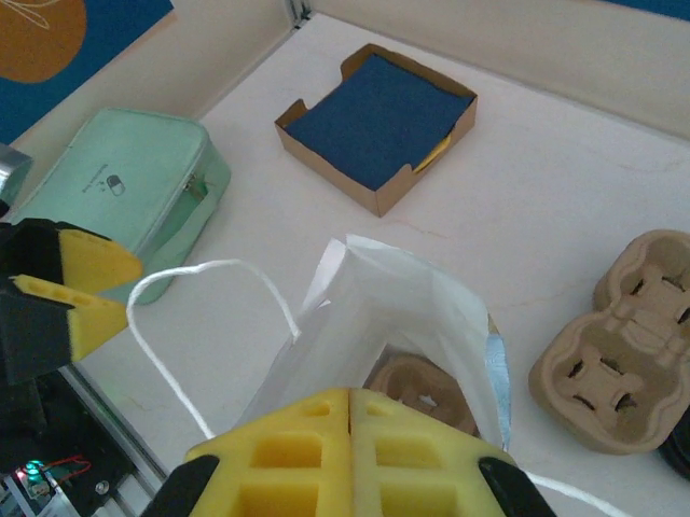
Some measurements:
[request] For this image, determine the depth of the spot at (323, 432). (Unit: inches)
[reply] 2.8
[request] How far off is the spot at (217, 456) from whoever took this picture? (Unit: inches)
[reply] 2.5
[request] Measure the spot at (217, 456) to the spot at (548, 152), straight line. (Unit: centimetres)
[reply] 61.8
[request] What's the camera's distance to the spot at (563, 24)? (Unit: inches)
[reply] 21.9
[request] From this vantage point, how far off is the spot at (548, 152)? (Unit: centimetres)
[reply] 57.5
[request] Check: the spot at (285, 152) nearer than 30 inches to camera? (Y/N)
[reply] Y.
